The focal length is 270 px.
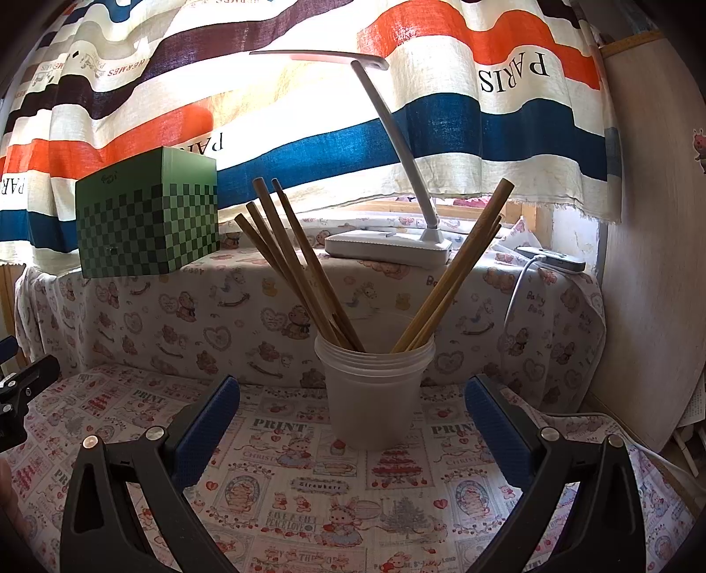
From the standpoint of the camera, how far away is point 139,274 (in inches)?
8.92

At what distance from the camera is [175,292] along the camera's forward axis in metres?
0.255

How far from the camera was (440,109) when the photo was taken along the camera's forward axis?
0.203m

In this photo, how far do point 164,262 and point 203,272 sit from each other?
0.045 meters

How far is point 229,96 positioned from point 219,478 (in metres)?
0.489

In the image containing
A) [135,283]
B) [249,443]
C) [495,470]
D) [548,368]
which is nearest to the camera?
[495,470]

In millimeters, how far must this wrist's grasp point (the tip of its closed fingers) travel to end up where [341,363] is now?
57

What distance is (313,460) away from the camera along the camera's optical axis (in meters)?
0.197

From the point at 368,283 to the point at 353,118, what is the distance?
0.222m

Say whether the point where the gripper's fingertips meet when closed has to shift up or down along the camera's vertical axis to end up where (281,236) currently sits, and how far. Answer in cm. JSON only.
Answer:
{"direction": "up", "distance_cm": 7.9}

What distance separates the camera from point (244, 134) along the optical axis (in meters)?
0.321

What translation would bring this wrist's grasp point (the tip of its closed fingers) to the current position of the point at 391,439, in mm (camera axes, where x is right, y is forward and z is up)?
(32, 80, -86)

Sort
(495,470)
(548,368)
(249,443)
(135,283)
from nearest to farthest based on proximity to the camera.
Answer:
1. (495,470)
2. (249,443)
3. (135,283)
4. (548,368)

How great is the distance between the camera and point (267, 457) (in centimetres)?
19.4

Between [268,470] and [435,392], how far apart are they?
0.197 metres

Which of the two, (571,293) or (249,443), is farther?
(571,293)

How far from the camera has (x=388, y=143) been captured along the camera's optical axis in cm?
29.2

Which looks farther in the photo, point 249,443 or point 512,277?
point 512,277

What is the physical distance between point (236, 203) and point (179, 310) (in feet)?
0.573

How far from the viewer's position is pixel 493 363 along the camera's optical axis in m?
0.289

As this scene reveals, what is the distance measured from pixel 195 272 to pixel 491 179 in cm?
35.5

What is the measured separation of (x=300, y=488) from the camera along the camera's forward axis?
0.167 metres

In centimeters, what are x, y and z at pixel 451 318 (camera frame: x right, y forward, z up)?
(10.2, 26.9, -2.2)

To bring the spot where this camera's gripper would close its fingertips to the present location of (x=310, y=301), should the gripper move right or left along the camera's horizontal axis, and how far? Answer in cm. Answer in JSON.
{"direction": "left", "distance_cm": 3.2}

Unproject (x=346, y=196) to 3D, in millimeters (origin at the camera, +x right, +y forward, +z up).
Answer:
(-9, 340, 133)

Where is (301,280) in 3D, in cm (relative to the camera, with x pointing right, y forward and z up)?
(-3.8, 19.7, 1.2)
